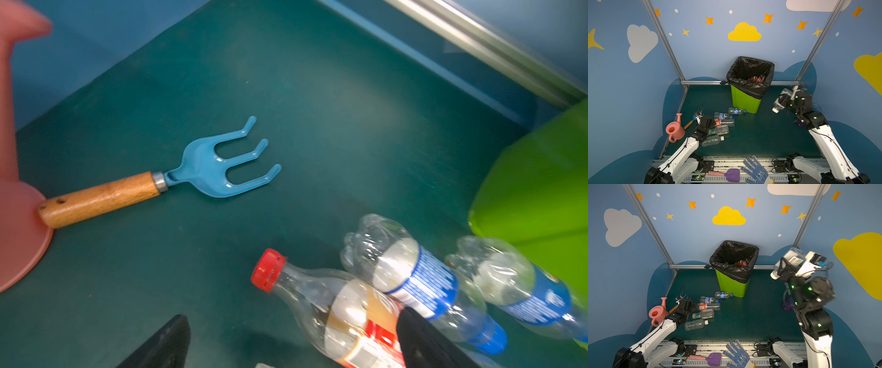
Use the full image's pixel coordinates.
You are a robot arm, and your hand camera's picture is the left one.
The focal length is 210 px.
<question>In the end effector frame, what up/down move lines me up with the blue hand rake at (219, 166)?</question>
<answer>2.0 centimetres up.</answer>
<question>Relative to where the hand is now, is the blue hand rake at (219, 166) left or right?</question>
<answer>Left.</answer>
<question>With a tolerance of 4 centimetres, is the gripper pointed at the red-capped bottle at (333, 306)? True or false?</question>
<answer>False.</answer>
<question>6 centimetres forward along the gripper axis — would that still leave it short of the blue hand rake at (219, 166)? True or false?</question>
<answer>True.</answer>
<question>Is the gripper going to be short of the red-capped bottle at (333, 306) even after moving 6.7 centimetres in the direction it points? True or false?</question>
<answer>False.</answer>
